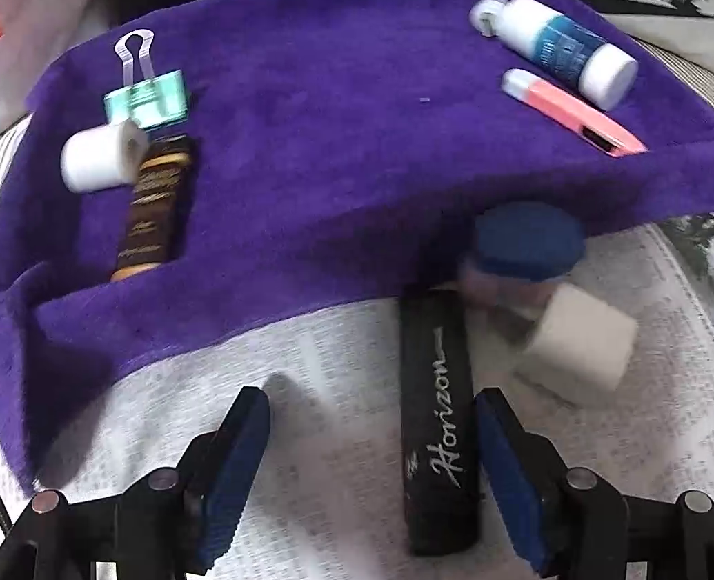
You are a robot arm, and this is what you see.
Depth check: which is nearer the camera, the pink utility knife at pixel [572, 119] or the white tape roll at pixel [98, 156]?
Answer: the white tape roll
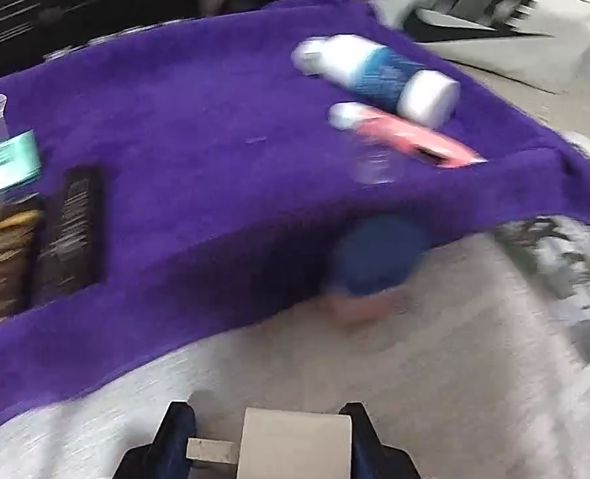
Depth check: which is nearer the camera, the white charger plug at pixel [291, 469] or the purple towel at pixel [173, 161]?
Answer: the white charger plug
